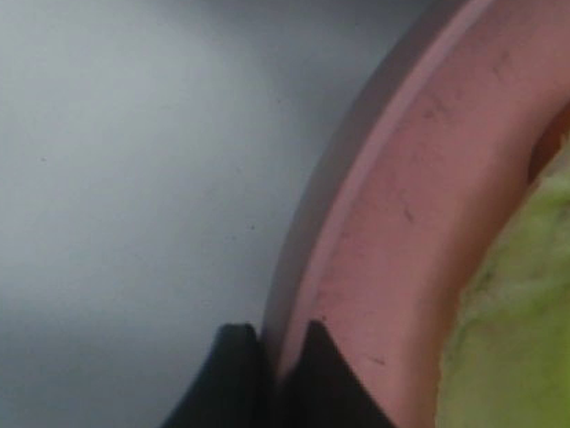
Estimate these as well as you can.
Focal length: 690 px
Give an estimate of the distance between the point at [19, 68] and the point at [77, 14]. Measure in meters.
That's roughly 0.026 m.

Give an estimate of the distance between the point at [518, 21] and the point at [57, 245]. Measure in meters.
That's roughly 0.176 m.

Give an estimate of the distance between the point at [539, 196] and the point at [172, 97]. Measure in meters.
That's roughly 0.156 m.

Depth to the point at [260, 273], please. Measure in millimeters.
It's roughly 277 mm from the lens.

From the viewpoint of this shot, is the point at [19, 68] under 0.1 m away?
Nope

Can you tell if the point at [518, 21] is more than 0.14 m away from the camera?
Nope

